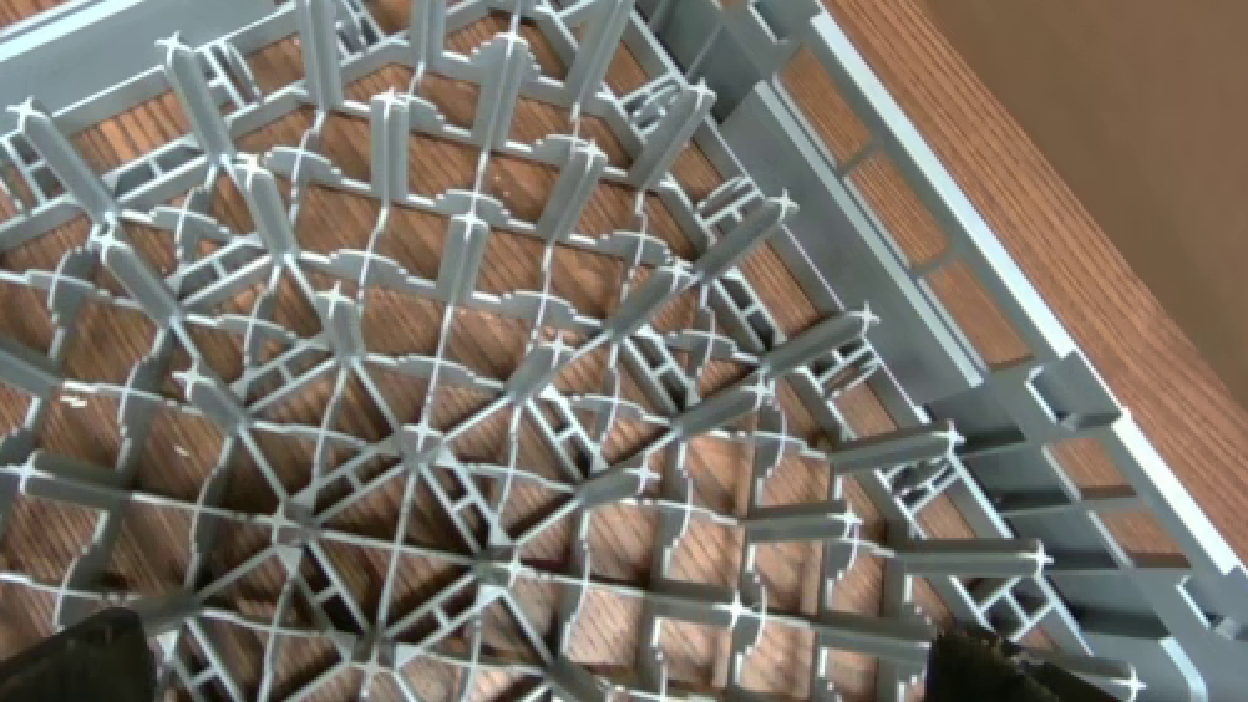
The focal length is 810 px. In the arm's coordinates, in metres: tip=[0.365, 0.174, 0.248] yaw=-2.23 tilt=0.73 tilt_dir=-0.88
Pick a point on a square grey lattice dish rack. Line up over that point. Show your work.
Square grey lattice dish rack: at (489, 419)
Spot straight below the gripper: (419, 598)
Offset right in the image ≈ 0.025 m
Offset up in the image ≈ 0.075 m
Image right, in the arm's axes = (cos(yaw), sin(yaw)) = (cos(-2.23), sin(-2.23)) = (-0.612, -0.790)
Image up, in the arm's axes = (-sin(yaw), cos(yaw)) = (0.790, -0.612)
Move = offset right × image right + offset up × image up = 0.025 × (-0.612, -0.790) + 0.075 × (0.790, -0.612) = (0.044, -0.066) m
Goal = tip + move = (0.365, 0.174) + (0.044, -0.066) = (0.409, 0.108) m
Length of the move = √(0.044² + (-0.066)²) = 0.079 m
Lined up before moving (within 0.02 m)? 0.079 ≥ 0.02, so no
